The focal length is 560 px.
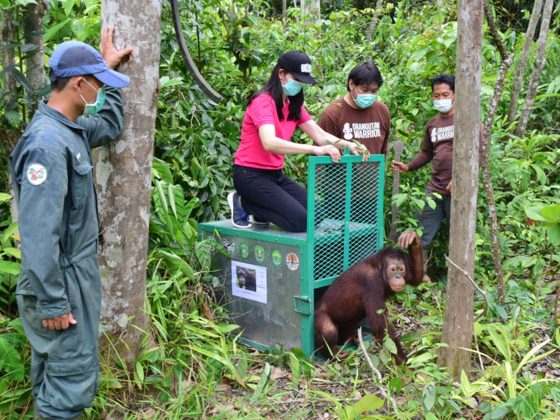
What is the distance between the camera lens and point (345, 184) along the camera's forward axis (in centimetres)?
400

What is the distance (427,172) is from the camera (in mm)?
5533

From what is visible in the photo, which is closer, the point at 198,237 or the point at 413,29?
the point at 198,237

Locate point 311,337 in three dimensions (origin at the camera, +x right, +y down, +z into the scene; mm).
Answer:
(219, 887, 3906)

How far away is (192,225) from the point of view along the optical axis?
4520 mm

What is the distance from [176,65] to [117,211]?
2.53 metres

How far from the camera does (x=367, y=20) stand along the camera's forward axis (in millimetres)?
13365

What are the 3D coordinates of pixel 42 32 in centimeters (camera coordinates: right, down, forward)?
(-141, -105, 334)

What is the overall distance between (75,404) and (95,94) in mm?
1410

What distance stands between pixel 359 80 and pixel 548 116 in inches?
167

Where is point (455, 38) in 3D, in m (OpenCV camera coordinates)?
(1.60, -1.56, 5.13)

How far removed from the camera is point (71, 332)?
249 cm

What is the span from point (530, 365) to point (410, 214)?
1.68 m

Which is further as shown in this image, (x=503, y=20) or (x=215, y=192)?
(x=503, y=20)

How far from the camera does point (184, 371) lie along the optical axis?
134 inches

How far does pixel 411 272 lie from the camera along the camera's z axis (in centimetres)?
397

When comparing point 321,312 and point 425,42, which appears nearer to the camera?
point 321,312

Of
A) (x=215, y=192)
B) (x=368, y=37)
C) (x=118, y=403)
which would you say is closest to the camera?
(x=118, y=403)

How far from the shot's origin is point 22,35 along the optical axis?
11.9 ft

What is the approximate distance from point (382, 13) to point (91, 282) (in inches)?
261

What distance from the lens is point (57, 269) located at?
234 cm

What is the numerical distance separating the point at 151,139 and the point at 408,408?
2034mm

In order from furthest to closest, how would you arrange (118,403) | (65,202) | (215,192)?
(215,192), (118,403), (65,202)
